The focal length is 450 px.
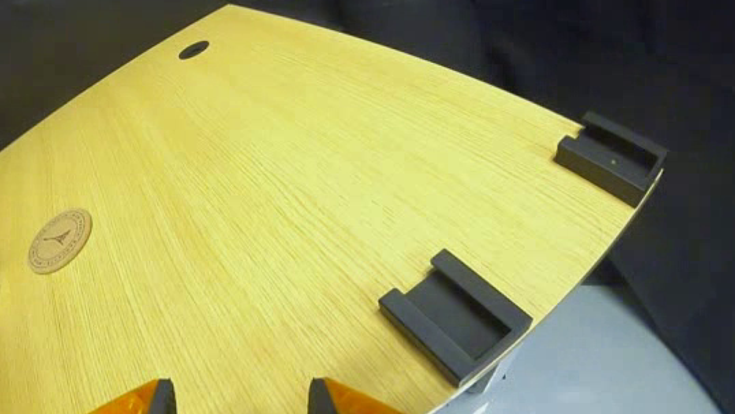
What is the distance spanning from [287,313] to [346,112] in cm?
22.7

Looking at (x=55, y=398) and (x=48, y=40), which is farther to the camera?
(x=48, y=40)

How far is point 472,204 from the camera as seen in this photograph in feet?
0.989

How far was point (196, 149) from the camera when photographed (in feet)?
1.392

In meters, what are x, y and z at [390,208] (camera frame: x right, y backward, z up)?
(0.017, -0.317, -0.001)

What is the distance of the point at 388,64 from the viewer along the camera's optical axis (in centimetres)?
44.9

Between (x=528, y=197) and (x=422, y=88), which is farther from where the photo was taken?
(x=422, y=88)

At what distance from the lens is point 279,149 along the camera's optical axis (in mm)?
394

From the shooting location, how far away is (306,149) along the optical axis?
385 mm

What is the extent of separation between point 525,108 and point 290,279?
0.247m

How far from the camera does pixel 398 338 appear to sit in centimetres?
24.7

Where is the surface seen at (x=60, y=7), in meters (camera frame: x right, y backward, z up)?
(-0.459, -0.501, 0.371)

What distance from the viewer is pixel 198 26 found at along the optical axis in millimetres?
680

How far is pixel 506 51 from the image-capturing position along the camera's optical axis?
0.615 metres

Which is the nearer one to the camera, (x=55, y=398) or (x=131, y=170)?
(x=55, y=398)

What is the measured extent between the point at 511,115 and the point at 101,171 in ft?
1.443

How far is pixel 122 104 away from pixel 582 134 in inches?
22.72

